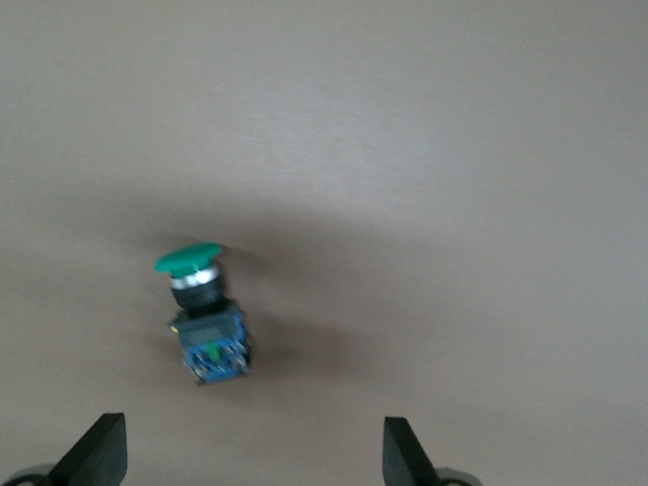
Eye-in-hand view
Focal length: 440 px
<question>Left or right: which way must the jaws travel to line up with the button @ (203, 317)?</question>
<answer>left</answer>
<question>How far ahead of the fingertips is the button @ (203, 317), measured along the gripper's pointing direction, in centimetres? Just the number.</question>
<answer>9.0</answer>
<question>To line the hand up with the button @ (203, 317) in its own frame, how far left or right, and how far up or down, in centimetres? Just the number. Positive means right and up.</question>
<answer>-3.6, 2.1</answer>
